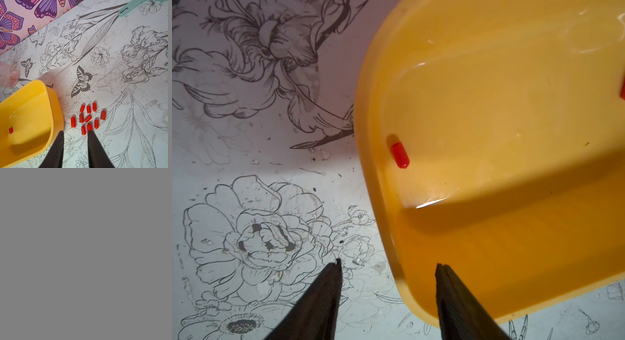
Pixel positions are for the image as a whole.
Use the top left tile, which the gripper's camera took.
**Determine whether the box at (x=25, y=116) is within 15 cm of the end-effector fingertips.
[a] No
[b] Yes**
[a] No

